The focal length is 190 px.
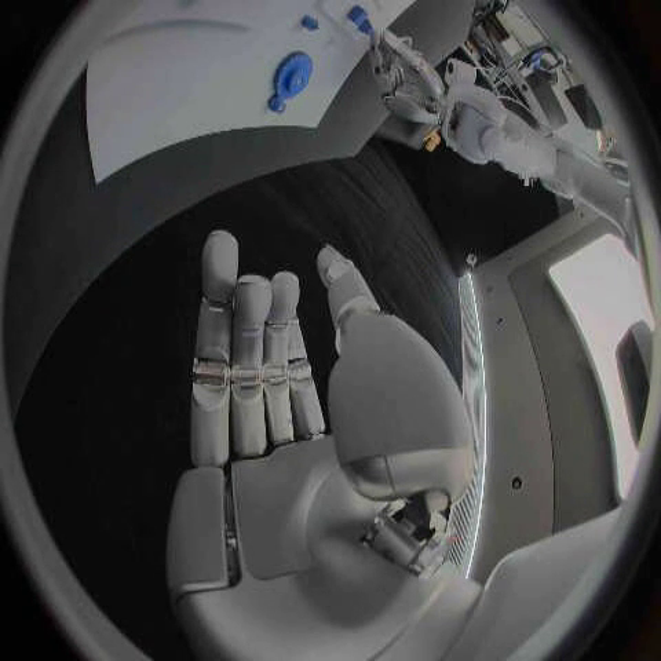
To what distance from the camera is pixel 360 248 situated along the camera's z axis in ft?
3.21

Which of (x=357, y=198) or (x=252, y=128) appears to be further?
(x=357, y=198)

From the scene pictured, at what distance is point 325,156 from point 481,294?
266.6cm

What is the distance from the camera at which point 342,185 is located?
3.377ft

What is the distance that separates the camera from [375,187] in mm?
1296

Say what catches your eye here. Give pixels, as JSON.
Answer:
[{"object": "board", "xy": [179, 70]}]

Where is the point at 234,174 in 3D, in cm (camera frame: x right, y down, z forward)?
(-15.5, -21.5, 25.5)

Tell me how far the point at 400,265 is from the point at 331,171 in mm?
688

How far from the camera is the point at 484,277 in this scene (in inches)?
80.71

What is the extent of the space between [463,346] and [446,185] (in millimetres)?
1609

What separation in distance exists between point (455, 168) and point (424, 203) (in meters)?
0.55

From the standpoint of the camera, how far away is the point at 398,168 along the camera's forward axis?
1845 millimetres

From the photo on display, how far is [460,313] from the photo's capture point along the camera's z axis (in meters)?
2.04

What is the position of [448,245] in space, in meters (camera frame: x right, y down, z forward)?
(1.775, -0.969, 2.220)

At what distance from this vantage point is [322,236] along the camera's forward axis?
2.728 feet

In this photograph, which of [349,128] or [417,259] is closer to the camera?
[349,128]

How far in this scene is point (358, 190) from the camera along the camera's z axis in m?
1.13
